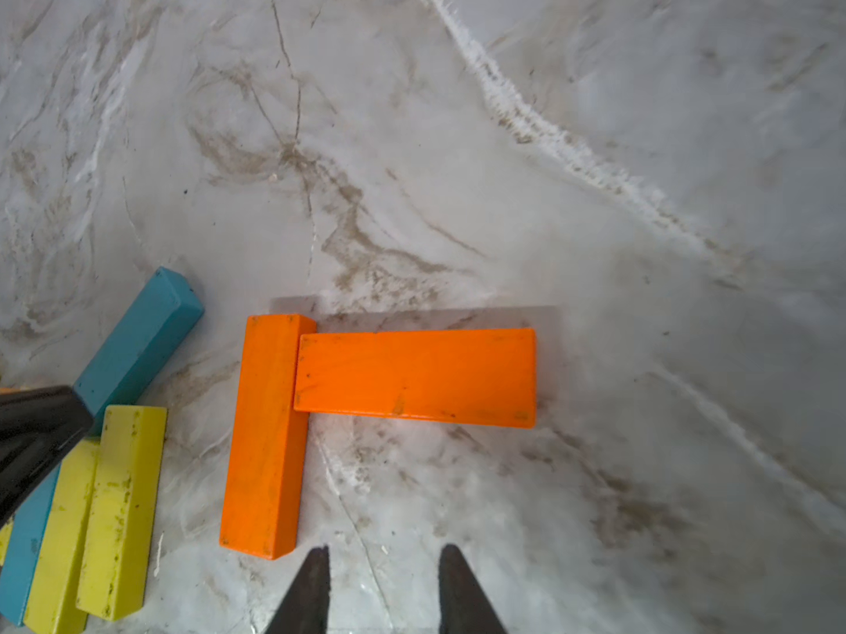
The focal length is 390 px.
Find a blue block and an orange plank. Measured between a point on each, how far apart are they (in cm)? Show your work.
Blue block: at (166, 310), depth ≈ 19.4 cm
Orange plank: at (270, 427), depth ≈ 15.6 cm
Difference across the image ≈ 7.8 cm
Depth difference = 19.4 - 15.6 = 3.8 cm
Distance = sqrt(difference across the image^2 + depth difference^2) = sqrt(7.8^2 + 3.8^2) = 8.7 cm
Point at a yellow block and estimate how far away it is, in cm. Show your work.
Position in the image: (127, 475)
Opposite edges: (91, 507), (153, 516)
Size in pixels = sqrt((153 - 91)^2 + (516 - 507)^2) = 63 px
Real size ≈ 3.1 cm
Distance from the camera = focal length * real size / size in pixels = 390 * 3.1 / 63 = 19.2 cm
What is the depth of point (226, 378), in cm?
19.0
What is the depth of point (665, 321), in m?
0.120
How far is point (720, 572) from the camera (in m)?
0.105
